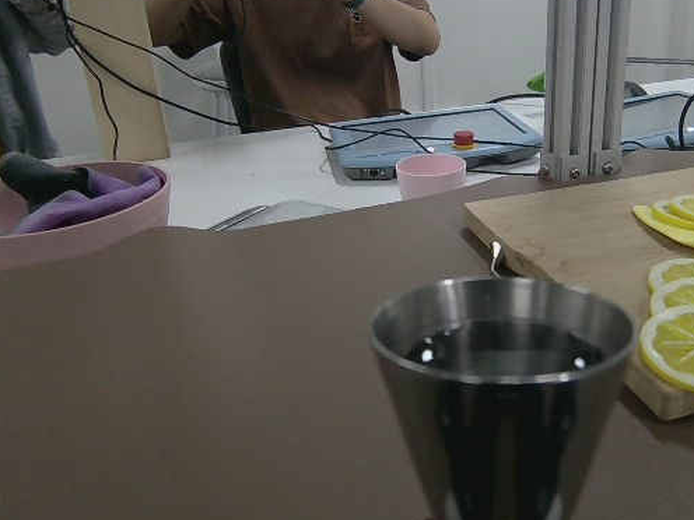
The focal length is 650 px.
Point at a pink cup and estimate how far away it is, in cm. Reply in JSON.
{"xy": [424, 174], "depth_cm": 72.6}
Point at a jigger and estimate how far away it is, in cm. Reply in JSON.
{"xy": [449, 338], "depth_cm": 12.8}
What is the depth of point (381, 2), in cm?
129.5
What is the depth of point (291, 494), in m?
0.254
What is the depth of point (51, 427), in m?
0.294
